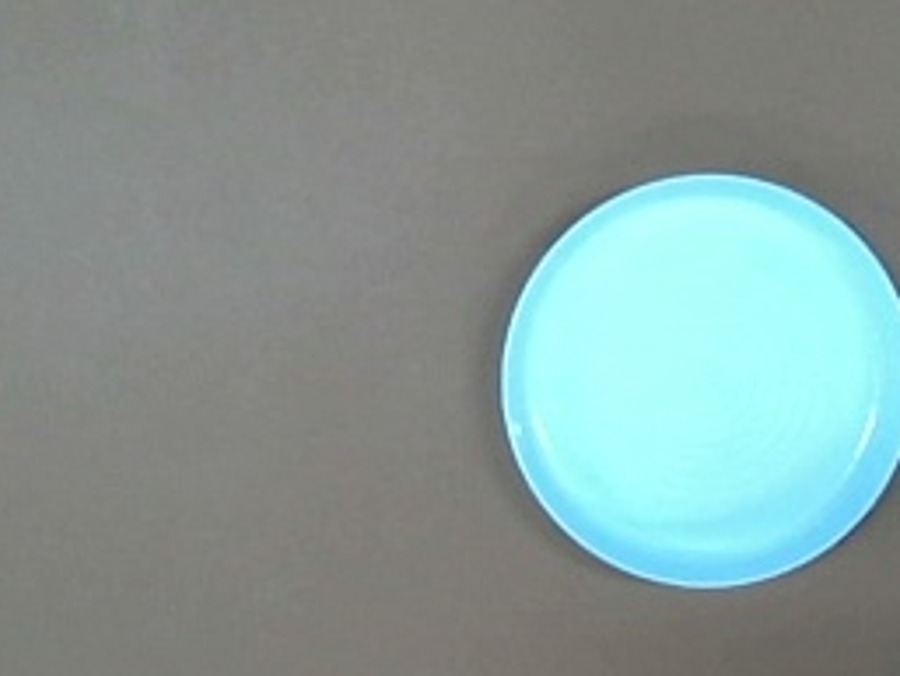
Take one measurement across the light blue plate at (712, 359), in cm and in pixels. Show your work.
True span ≈ 18.5 cm
Edges: (709, 176), (709, 586)
Span in the image = 586 − 176 = 410 px
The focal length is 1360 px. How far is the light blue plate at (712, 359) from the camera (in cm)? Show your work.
Depth = focal length × true span ÷ span in the image = 1360 × 18.5 ÷ 410 = 61.4 cm
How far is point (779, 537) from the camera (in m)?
0.625
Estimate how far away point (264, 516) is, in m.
0.633
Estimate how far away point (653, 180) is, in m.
0.623
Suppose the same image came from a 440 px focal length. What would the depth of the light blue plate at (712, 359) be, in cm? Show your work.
Depth = focal length × true span ÷ span in the image = 440 × 18.5 ÷ 410 = 19.9 cm
